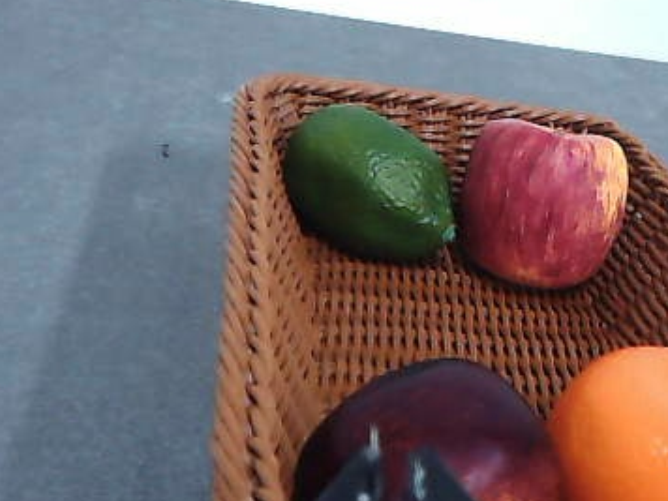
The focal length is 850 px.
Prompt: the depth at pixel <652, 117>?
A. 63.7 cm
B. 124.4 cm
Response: A

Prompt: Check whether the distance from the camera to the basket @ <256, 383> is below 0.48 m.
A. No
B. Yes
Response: B

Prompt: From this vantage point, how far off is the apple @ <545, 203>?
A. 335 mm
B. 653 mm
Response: A

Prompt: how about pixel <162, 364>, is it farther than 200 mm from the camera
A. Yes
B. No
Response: A

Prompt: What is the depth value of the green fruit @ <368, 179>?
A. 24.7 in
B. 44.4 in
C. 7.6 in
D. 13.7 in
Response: D

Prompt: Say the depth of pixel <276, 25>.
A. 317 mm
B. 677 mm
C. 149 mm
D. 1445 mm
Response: B

